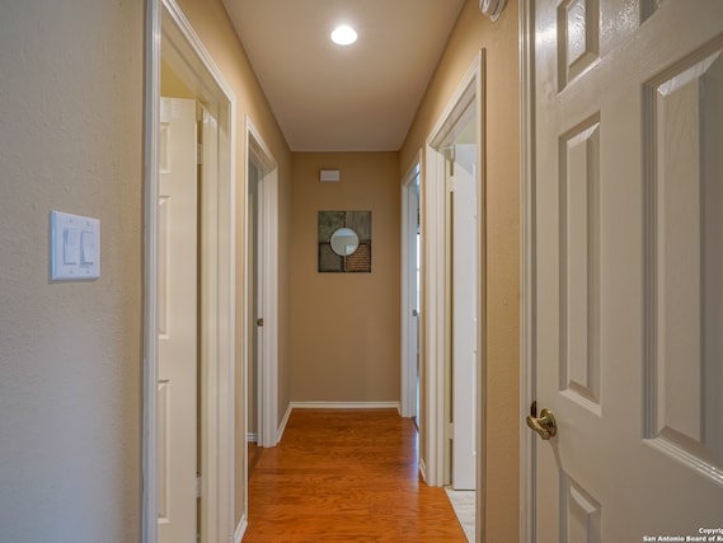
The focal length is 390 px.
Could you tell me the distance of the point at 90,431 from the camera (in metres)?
0.80

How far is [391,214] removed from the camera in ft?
12.6

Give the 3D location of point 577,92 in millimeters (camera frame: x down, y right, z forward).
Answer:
(-388, 466, 864)

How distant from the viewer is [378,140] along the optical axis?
3515 millimetres

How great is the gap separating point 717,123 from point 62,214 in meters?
1.06

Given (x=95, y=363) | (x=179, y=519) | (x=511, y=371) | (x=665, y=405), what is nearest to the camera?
(x=665, y=405)

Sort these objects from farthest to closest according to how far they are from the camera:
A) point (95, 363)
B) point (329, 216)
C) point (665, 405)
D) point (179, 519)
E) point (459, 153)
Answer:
point (329, 216) → point (459, 153) → point (179, 519) → point (95, 363) → point (665, 405)

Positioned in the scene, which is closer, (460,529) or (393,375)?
(460,529)

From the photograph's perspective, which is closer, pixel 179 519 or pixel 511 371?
pixel 511 371

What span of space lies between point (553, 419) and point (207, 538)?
5.24ft

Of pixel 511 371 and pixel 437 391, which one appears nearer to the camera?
pixel 511 371

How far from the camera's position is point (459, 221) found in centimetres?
240

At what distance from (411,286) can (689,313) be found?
3036 millimetres

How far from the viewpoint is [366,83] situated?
2.42 m

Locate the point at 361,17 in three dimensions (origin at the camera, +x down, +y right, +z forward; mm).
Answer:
(-1159, -2, 1778)

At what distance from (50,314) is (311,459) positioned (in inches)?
97.5

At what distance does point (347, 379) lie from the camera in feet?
12.7

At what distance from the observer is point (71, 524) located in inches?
29.3

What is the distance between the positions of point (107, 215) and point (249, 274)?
2230 millimetres

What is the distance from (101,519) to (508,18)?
176 centimetres

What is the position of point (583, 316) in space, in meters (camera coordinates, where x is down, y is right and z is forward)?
(0.09, 0.47, 0.85)

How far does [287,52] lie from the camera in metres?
2.06

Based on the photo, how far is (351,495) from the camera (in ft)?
7.67
